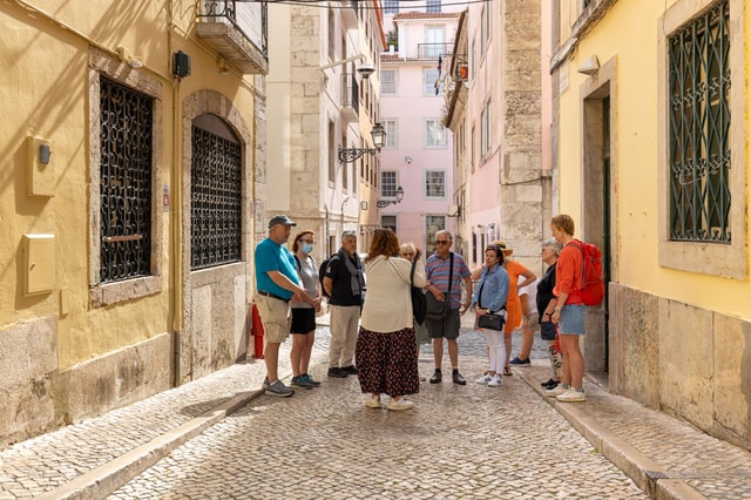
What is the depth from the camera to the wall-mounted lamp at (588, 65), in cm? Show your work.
Opposite edges: (578, 73), (597, 56)
Actual size across the view ≈ 27.5 cm
Apparent size = √((597 - 578)² + (73 - 56)²) = 25 px
Focal length ≈ 810 px
Depth = focal length · actual size / apparent size = 810 · 27.5 / 25 = 891.0 cm
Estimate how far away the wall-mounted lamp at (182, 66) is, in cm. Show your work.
Opposite edges: (180, 50), (180, 78)
Actual size across the view ≈ 29.1 cm
Apparent size = 78 - 50 = 28 px
Depth = focal length · actual size / apparent size = 810 · 29.1 / 28 = 841.8 cm
